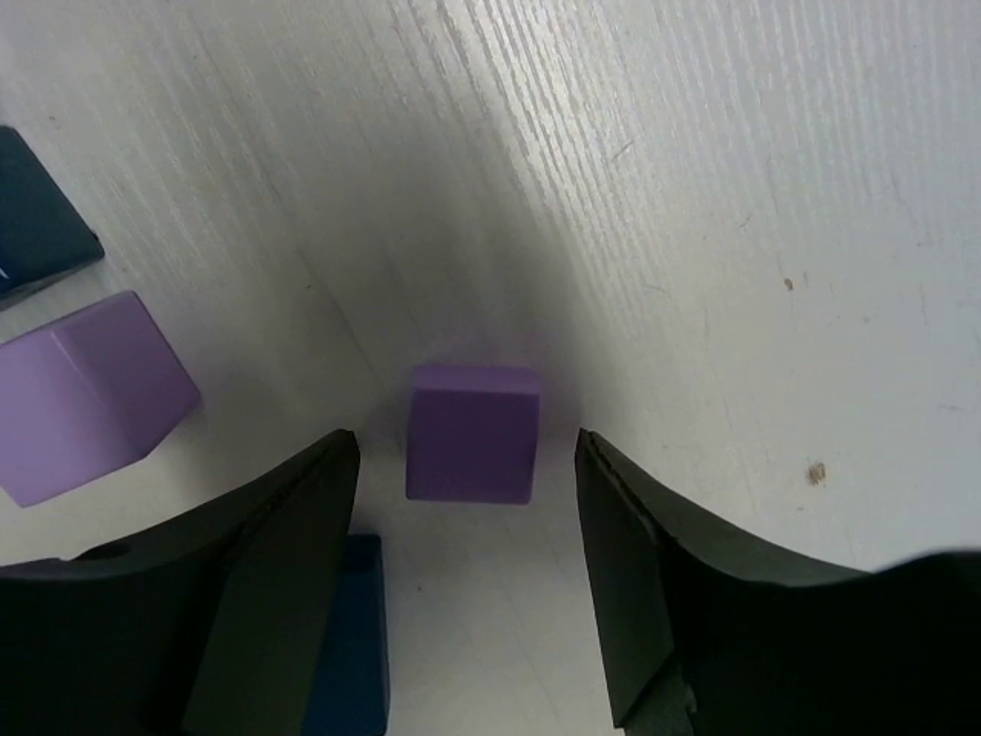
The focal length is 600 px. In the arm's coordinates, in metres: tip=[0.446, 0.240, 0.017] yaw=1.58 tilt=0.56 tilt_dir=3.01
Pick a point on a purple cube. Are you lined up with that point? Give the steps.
Purple cube: pixel (471, 414)
Going straight down, the gripper lands at: (465, 443)
Error right in the image ≈ 0.001 m
Error up in the image ≈ 0.012 m
Image right, in the arm's axes = (cos(yaw), sin(yaw)) = (cos(1.58), sin(1.58)) = (-0.009, 1.000)
Image up, in the arm's axes = (-sin(yaw), cos(yaw)) = (-1.000, -0.009)
Move = error right * image right + error up * image up = 0.001 * (-0.009, 1.000) + 0.012 * (-1.000, -0.009) = (-0.012, 0.001) m
New position = tip + move = (0.446, 0.240) + (-0.012, 0.001) = (0.434, 0.241) m
Distance to move = sqrt((-0.012)^2 + 0.001^2) = 0.012 m
Lined up (within 0.02 m)? 0.012 < 0.02, so yes
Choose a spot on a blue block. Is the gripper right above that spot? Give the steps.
Blue block: pixel (46, 238)
Going straight down, the gripper lands at: (465, 443)
Error right in the image ≈ -0.081 m
Error up in the image ≈ 0.052 m
Image right, in the arm's axes = (cos(yaw), sin(yaw)) = (cos(1.58), sin(1.58)) = (-0.009, 1.000)
Image up, in the arm's axes = (-sin(yaw), cos(yaw)) = (-1.000, -0.009)
Move = error right * image right + error up * image up = -0.081 * (-0.009, 1.000) + 0.052 * (-1.000, -0.009) = (-0.051, -0.081) m
New position = tip + move = (0.446, 0.240) + (-0.051, -0.081) = (0.395, 0.159) m
Distance to move = sqrt((-0.051)^2 + (-0.081)^2) = 0.096 m
Lined up (within 0.02 m)? 0.096 >= 0.02, so no
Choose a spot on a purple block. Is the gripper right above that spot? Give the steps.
Purple block: pixel (97, 387)
Going straight down, the gripper lands at: (465, 443)
Error right in the image ≈ -0.070 m
Error up in the image ≈ 0.026 m
Image right, in the arm's axes = (cos(yaw), sin(yaw)) = (cos(1.58), sin(1.58)) = (-0.009, 1.000)
Image up, in the arm's axes = (-sin(yaw), cos(yaw)) = (-1.000, -0.009)
Move = error right * image right + error up * image up = -0.070 * (-0.009, 1.000) + 0.026 * (-1.000, -0.009) = (-0.025, -0.070) m
New position = tip + move = (0.446, 0.240) + (-0.025, -0.070) = (0.421, 0.170) m
Distance to move = sqrt((-0.025)^2 + (-0.070)^2) = 0.074 m
Lined up (within 0.02 m)? 0.074 >= 0.02, so no
